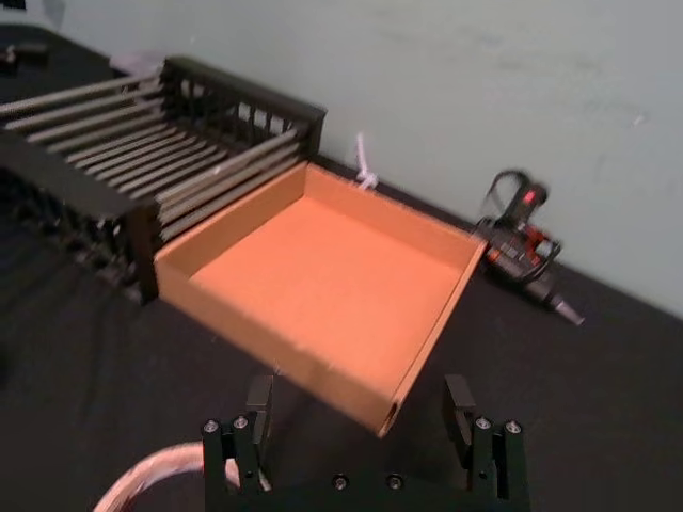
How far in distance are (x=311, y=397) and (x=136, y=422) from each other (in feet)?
0.349

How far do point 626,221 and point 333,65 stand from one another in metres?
0.356

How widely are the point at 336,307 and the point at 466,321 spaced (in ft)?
0.367

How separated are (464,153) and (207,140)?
299 millimetres

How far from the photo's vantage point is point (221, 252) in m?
0.367

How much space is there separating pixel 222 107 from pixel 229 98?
0.019 m

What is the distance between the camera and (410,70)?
0.446 metres

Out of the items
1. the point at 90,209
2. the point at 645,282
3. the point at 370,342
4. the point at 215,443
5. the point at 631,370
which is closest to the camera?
the point at 215,443

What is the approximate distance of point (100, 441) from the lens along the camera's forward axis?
236mm

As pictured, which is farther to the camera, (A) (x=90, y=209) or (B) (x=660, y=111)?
(B) (x=660, y=111)

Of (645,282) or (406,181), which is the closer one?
(645,282)

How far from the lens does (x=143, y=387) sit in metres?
0.264

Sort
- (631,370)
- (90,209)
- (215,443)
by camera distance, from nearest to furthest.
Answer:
(215,443), (90,209), (631,370)

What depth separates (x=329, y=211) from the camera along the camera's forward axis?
0.446m

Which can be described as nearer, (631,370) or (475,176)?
(631,370)

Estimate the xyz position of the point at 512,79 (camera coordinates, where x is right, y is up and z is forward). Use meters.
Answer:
(0.161, 0.175, 0.398)

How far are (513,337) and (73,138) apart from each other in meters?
0.471

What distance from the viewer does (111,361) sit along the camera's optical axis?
275 mm

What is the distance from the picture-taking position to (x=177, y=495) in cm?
22.2

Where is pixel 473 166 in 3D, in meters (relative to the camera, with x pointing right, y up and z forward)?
(0.141, 0.105, 0.460)

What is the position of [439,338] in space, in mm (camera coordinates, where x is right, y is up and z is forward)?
(76, -61, 336)

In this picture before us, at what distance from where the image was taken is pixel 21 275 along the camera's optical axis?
1.040ft

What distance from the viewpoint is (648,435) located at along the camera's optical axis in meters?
0.298
